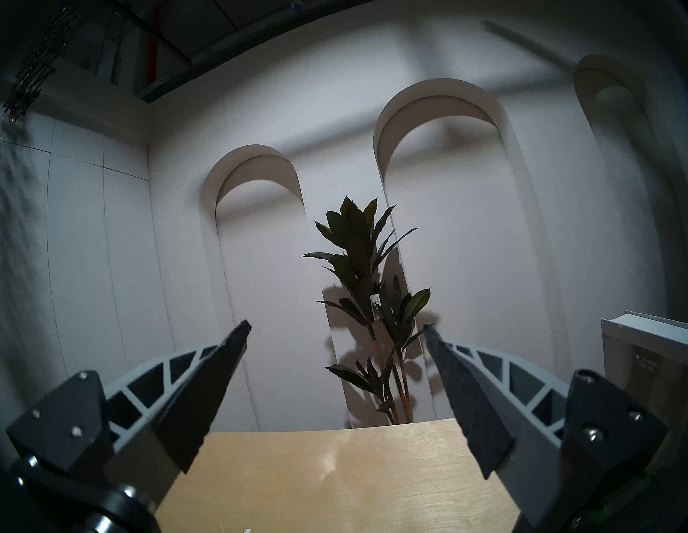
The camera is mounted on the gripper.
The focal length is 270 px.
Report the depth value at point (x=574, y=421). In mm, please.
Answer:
I'd say 50 mm.
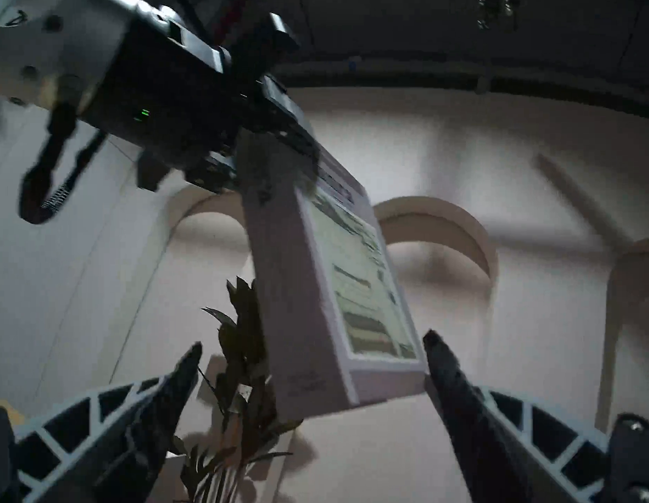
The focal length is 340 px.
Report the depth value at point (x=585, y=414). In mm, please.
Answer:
I'd say 1204 mm.
